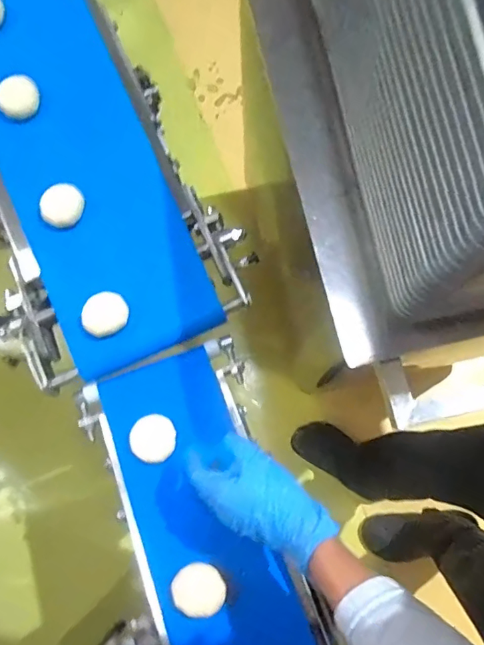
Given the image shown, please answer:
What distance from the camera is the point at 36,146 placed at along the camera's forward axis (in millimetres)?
706

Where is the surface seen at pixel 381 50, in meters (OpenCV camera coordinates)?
(0.114, -0.220, 0.415)

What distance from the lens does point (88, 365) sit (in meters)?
0.635

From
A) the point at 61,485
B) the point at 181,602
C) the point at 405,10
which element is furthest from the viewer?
the point at 61,485

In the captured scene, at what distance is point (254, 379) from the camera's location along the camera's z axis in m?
1.281

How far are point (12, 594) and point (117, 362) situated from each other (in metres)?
0.939

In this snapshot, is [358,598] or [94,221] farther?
[94,221]

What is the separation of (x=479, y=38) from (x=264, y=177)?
3.172 ft

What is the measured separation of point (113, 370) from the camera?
2.094 ft

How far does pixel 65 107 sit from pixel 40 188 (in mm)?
126

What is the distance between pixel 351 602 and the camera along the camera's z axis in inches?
14.38

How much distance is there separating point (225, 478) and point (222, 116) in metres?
1.289

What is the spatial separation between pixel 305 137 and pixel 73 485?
1.009m

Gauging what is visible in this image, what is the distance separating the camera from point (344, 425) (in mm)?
1280

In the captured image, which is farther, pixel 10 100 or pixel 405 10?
pixel 10 100

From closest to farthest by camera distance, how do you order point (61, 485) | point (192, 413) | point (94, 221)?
point (192, 413), point (94, 221), point (61, 485)

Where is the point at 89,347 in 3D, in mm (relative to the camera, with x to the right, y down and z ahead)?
(-194, 33, 633)

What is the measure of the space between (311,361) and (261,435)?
23.5 centimetres

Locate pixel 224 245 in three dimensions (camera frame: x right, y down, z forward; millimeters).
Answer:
(-23, -103, 680)

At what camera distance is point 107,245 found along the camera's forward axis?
0.667 meters

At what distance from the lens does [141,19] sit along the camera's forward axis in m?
1.654

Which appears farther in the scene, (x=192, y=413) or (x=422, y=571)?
(x=422, y=571)

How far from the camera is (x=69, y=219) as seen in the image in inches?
26.10
